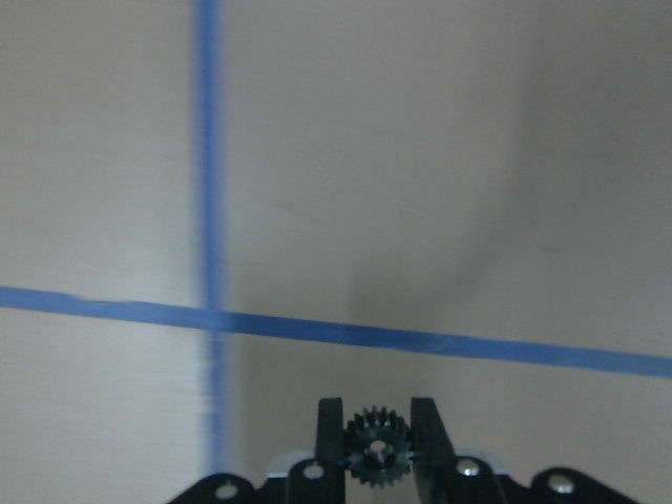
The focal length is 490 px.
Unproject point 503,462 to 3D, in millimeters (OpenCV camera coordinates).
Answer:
(82, 106, 243)

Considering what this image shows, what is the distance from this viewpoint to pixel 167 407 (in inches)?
9.61

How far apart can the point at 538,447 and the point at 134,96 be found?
10.02 inches

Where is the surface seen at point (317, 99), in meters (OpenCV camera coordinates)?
(-0.010, -0.067, 0.215)

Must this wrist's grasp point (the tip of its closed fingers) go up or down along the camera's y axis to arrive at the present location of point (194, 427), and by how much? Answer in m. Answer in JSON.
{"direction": "down", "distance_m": 0.031}

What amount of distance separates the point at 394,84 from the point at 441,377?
139 mm

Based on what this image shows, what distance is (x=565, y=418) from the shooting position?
9.37 inches

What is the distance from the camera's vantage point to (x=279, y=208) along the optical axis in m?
0.22

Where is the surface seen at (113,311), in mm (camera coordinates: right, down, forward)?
(-110, 29, 236)

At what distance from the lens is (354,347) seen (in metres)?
0.23

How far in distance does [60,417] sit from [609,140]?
0.30 metres

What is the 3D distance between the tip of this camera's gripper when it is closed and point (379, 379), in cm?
7.8

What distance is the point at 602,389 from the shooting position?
235 millimetres

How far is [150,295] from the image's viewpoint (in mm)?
234

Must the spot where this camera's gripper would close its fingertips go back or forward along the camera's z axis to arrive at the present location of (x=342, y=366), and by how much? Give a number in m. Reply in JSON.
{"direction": "forward", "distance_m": 0.077}

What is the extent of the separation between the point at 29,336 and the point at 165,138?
12.1cm

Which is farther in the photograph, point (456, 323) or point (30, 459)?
point (30, 459)

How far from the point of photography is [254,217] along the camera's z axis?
0.23m

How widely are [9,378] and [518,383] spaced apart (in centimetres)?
25.3

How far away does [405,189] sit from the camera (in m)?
0.22

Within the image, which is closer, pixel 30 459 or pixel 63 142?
pixel 63 142

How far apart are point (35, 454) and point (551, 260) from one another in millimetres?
277

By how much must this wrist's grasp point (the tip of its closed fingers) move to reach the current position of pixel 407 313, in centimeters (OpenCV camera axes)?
(2.0, -2.9, 7.1)

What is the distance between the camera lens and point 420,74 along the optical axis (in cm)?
21.1
